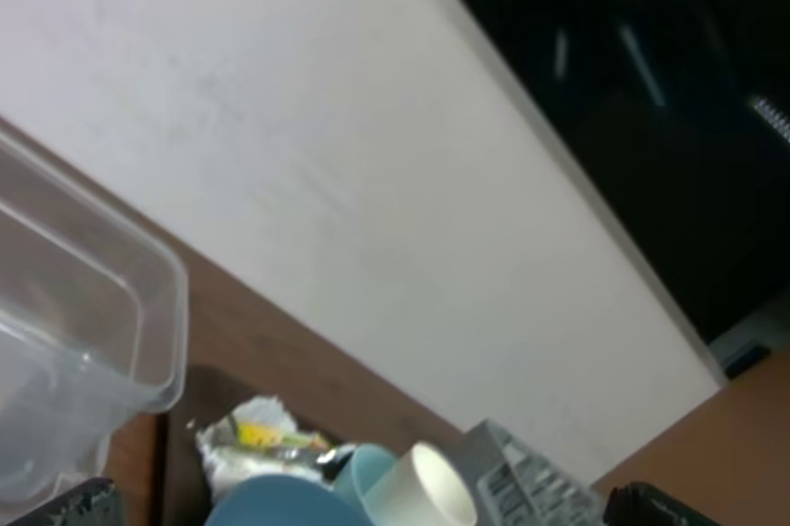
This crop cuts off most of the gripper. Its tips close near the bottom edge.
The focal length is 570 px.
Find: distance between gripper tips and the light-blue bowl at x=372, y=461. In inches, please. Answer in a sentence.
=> The distance separating the light-blue bowl at x=372, y=461 from the fingertips is 15.9 in.
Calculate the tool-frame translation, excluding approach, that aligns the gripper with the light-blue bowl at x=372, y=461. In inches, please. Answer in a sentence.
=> The sideways and vertical offset from the gripper's axis to the light-blue bowl at x=372, y=461 is 0.2 in right and 10.2 in down.
